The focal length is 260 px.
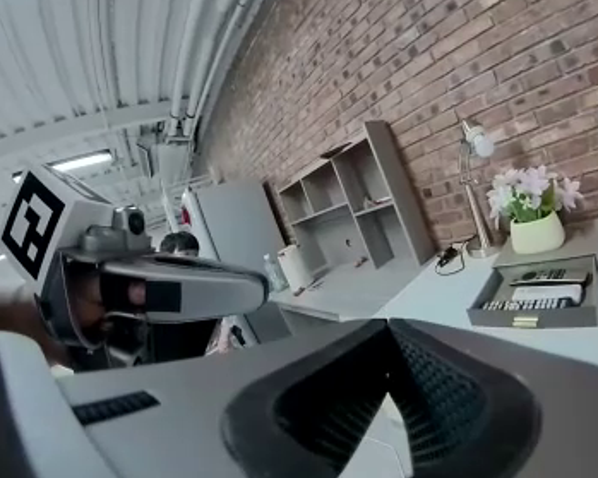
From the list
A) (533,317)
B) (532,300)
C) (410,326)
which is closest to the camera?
(410,326)

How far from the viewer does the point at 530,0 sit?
333 mm

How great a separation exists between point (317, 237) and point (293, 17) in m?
1.354

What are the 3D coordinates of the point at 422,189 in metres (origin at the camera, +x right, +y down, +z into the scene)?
(0.486, -0.193, 0.938)

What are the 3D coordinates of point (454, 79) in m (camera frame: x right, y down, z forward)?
(0.488, -0.528, 0.642)

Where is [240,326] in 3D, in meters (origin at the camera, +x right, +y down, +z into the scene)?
(-0.424, 0.614, 1.908)

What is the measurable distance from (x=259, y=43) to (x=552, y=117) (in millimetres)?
1856

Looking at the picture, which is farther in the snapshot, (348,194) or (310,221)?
(310,221)

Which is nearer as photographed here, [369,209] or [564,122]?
[564,122]

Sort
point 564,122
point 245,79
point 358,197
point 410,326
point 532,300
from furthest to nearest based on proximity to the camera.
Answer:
1. point 245,79
2. point 358,197
3. point 564,122
4. point 532,300
5. point 410,326

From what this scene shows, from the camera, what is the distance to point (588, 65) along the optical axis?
291mm

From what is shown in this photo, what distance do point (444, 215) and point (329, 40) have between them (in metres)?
1.000

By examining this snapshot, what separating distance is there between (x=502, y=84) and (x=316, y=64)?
965 mm

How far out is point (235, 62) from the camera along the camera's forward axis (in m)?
1.988

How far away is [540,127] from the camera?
0.479 meters

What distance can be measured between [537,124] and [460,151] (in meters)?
0.283

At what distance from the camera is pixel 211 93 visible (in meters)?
2.717

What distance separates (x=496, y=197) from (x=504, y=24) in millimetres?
558

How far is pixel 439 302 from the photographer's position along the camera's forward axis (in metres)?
0.582

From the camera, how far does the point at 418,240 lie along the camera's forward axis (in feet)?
3.084

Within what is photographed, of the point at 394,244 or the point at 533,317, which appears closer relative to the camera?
the point at 533,317

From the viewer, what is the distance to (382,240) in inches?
46.80

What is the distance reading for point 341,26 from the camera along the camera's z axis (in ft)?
3.112
